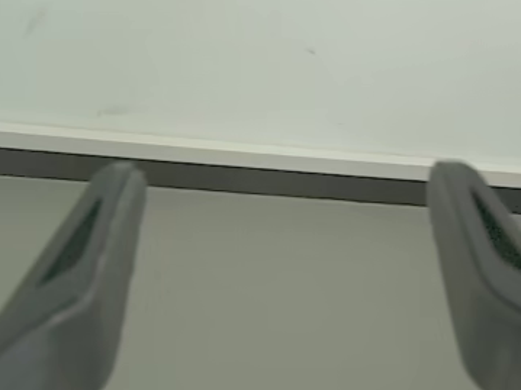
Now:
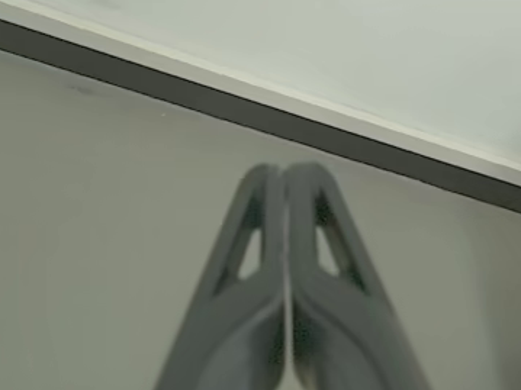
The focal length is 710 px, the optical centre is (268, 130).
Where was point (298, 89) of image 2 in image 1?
[316, 147]
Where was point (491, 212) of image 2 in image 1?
out of view
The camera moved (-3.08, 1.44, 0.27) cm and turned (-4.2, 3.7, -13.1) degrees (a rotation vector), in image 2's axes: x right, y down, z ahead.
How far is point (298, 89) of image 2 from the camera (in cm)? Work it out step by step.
In image 1: (316, 147)
Lens distortion: small
Without the rotation = (316, 147) rotated by (4.2, -3.7, 13.1) degrees = (271, 101)
Parallax in x = 271 − 298 = -27 px
Pixels from centre = 271 − 268 = 3 px
Depth = (focal length × move right − pixels from centre × move ahead) ÷ parallax = (710 × (-3.08) − 3 × 0.27) ÷ (-27) = (-2186.8 − 0.81) ÷ (-27) = -2187.61 ÷ (-27) = 81.0 cm
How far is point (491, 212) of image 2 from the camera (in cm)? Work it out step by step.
In image 1: out of view, so can't triangulate
Estimated depth ≈ 91.0 cm
